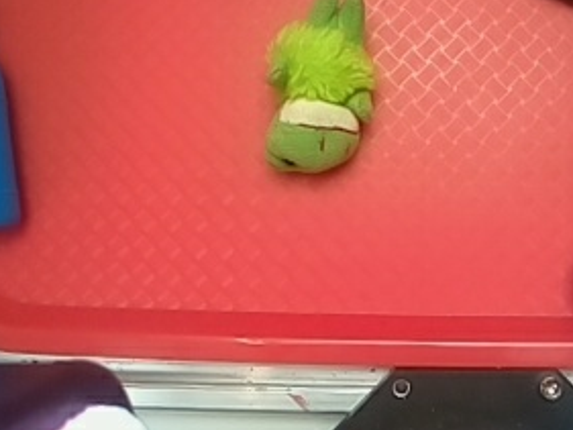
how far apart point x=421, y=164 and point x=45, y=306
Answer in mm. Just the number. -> 171
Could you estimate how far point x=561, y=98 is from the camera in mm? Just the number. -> 270
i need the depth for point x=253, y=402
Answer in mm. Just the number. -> 293
